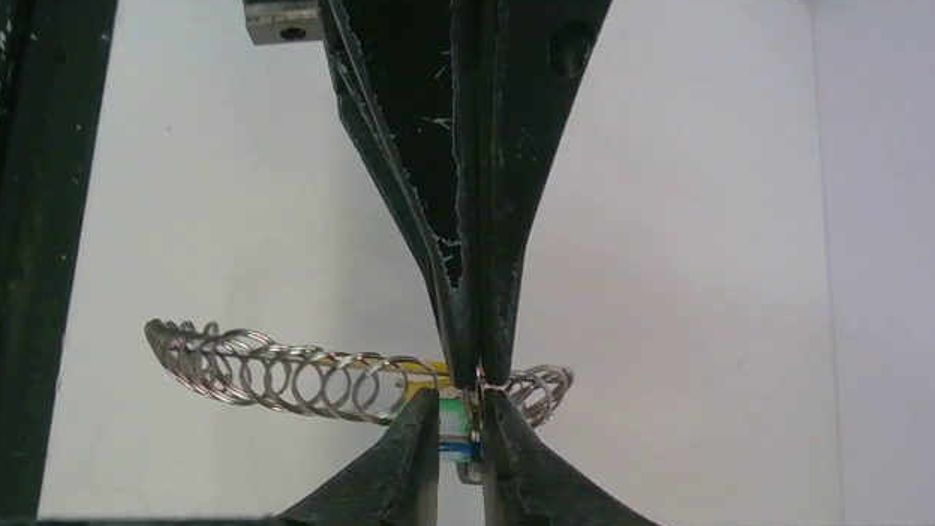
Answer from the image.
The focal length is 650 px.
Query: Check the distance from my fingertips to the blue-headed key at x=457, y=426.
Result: 7 millimetres
